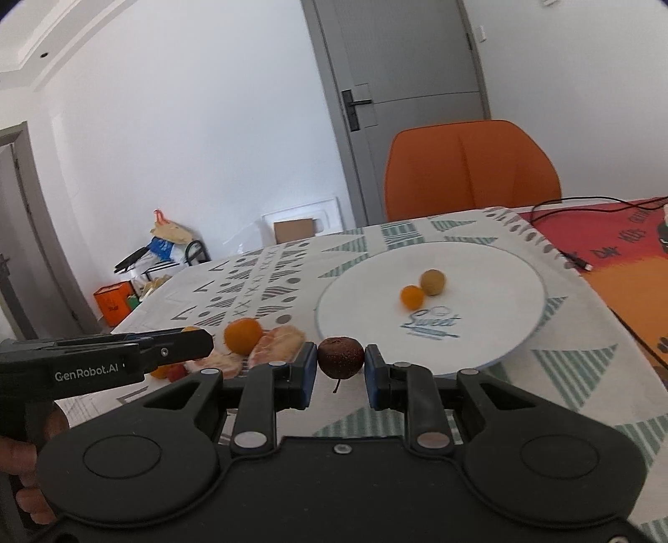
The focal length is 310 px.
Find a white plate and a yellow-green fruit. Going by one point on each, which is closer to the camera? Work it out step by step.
White plate: pixel (490, 306), depth ~ 26.4 cm
Yellow-green fruit: pixel (432, 281), depth ~ 30.3 cm
Comparison: 26.4 < 30.3
Answer: white plate
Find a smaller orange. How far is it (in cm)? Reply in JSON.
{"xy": [242, 334], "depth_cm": 29.0}
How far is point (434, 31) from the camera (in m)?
1.233
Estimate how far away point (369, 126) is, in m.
1.516
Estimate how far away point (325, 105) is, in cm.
148.1
